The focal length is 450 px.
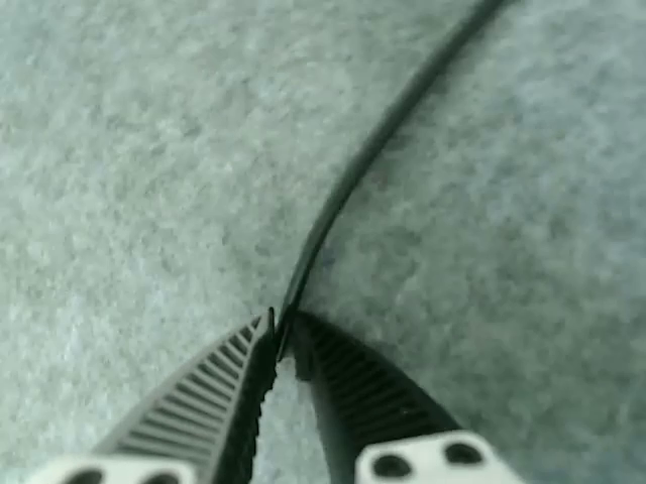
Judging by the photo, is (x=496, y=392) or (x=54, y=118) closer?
(x=496, y=392)

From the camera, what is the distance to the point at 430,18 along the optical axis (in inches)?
3.96

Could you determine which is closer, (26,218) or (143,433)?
(143,433)

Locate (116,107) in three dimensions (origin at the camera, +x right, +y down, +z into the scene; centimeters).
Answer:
(-5.8, -3.8, 12.9)

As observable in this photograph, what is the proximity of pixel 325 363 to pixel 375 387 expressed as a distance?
0.48 inches

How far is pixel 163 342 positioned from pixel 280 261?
4.1 centimetres

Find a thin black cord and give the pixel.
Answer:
(373, 146)

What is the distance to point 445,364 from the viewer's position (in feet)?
0.322

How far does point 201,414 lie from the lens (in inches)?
3.36

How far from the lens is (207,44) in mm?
120

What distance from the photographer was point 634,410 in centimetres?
8.6

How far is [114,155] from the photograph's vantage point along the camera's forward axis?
0.424ft

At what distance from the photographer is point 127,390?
126mm

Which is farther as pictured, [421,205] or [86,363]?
[86,363]

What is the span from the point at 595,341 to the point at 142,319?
0.356ft

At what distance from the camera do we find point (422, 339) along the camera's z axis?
0.328 ft

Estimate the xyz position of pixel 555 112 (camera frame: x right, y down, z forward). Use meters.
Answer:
(0.047, -0.026, 0.092)

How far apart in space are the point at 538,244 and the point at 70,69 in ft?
0.446
